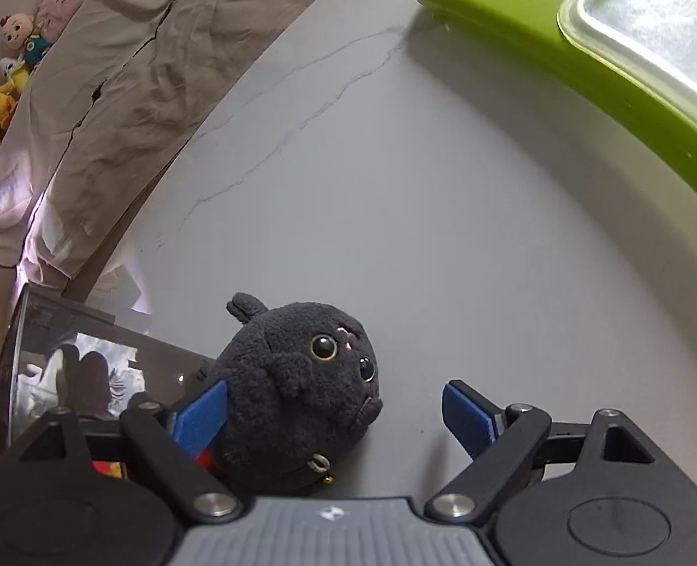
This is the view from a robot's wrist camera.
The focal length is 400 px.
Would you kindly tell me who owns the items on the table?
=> I'm sorry, but I can't tell who owns them from the photo.
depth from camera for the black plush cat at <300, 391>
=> 12.4 centimetres
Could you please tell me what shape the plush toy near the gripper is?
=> The plush toy has a round, ball-like shape.
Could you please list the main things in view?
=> Dark plush toy, gripper, clear-sided box, green-rimmed object, beige fabric, colorful toys
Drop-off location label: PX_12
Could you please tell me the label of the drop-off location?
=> PX_12
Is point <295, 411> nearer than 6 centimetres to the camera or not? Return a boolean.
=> false
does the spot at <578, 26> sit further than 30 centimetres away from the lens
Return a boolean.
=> false
